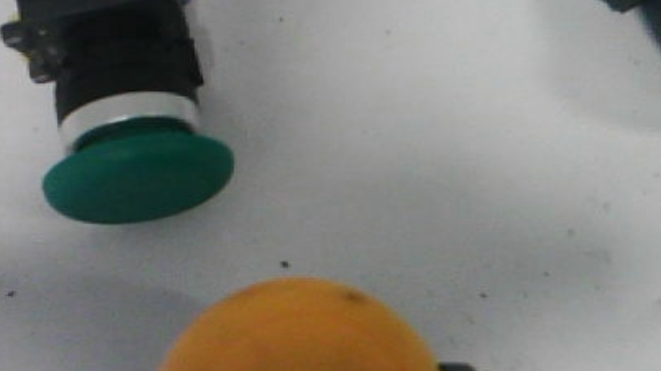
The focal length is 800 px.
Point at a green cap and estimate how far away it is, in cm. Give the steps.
Position in the image: (131, 175)
Edge pixels: (42, 185), (232, 160)
Size in pixels = √((232 - 42)² + (185 - 160)²) = 192 px
True size ≈ 3.7 cm
Distance from the camera = focal length × true size / size in pixels = 800 × 3.7 / 192 = 15.4 cm
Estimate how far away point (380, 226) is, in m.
0.184
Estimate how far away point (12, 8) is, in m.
0.190
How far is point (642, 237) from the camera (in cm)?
18.6
